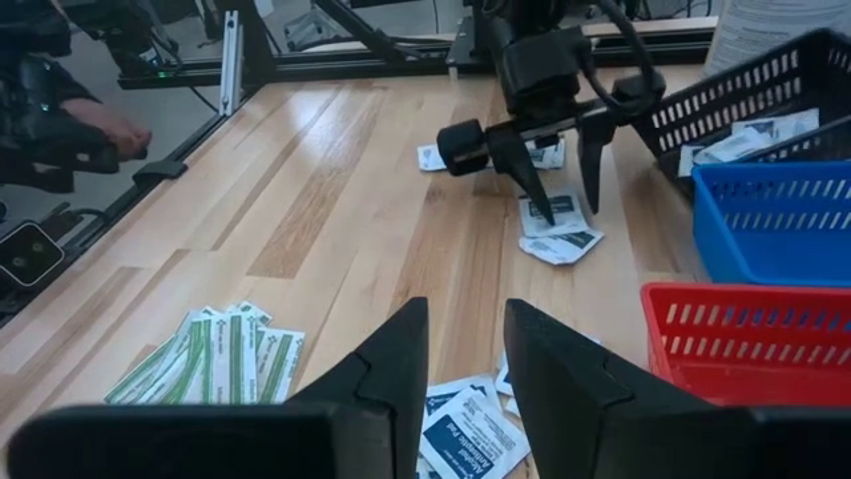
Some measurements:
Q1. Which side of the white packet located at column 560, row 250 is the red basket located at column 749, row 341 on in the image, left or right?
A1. right

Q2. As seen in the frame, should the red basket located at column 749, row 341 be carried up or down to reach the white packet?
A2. up

